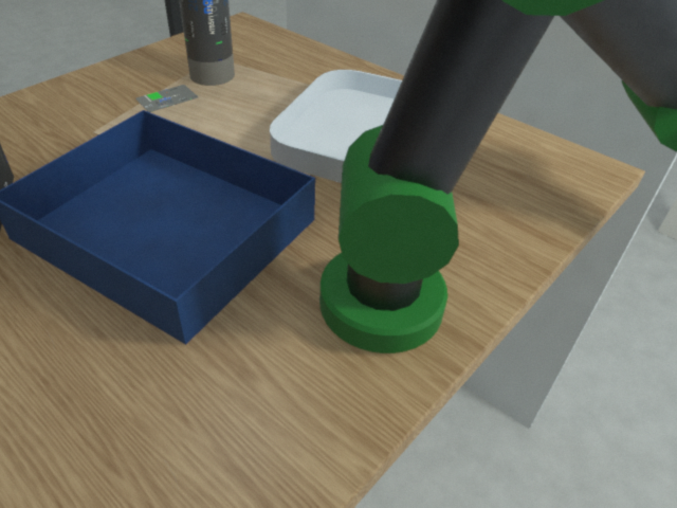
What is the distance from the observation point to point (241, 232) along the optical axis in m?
0.661

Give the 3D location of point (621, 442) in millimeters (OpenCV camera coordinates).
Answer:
(698, 467, 1441)

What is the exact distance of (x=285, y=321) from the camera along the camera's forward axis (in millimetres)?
571

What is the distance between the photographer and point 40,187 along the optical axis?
646 millimetres

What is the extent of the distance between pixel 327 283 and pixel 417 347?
0.354 feet

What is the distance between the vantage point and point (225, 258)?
544mm

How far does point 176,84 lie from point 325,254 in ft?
1.558

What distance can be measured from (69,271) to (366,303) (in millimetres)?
322

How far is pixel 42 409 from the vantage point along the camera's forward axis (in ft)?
1.589

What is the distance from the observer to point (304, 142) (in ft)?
2.655

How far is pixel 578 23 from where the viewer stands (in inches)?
16.61

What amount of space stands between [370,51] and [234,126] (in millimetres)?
472

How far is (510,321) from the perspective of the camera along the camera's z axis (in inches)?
23.19

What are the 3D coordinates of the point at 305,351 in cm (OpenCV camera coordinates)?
(-3.2, 9.4, 54.5)

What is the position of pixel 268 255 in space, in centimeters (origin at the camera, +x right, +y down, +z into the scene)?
(-7.8, 0.2, 61.9)

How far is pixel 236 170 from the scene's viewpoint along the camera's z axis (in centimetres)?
70.9

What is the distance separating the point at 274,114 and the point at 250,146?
0.312 feet

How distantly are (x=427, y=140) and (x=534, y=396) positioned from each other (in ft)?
3.691
